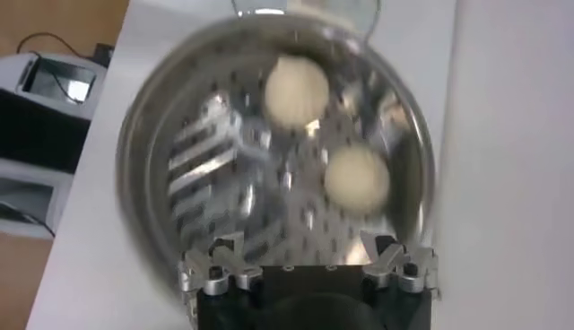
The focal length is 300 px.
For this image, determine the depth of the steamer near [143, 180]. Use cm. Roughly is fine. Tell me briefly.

The range from the camera to the steamer near [143, 180] is 30 centimeters.

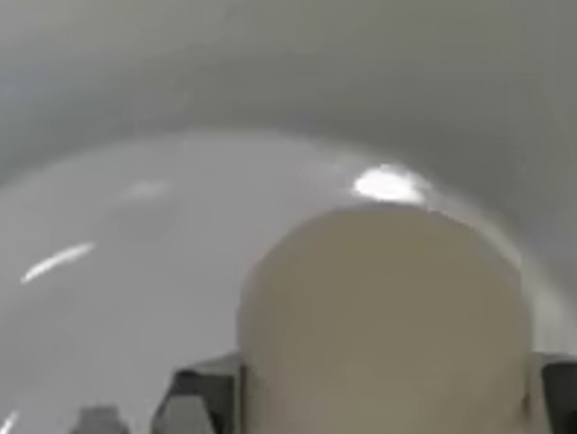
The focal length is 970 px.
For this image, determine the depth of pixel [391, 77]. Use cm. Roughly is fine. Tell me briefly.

The range from the camera to pixel [391, 77] is 37 centimeters.

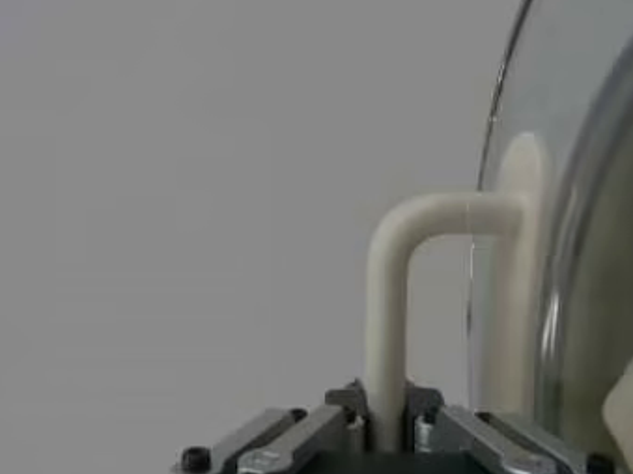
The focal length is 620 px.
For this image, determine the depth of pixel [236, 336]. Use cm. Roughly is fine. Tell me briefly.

The range from the camera to pixel [236, 336] is 53 centimeters.

